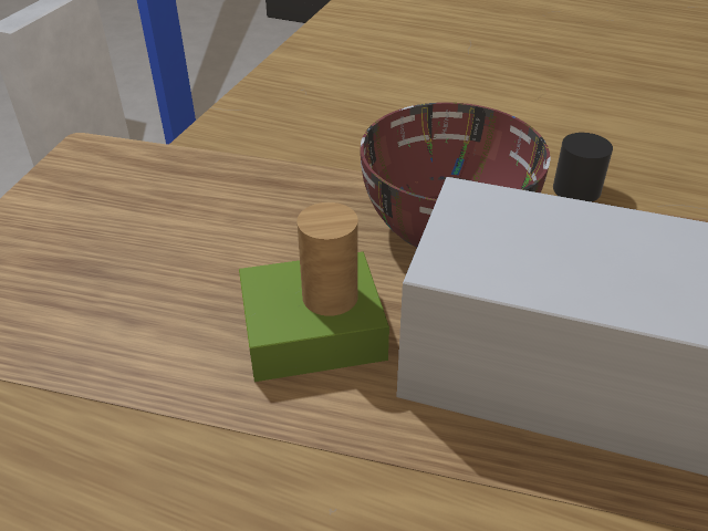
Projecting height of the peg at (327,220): 51 millimetres
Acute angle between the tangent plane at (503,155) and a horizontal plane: 71 deg
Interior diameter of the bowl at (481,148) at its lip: 109 millimetres
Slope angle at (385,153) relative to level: 74 deg
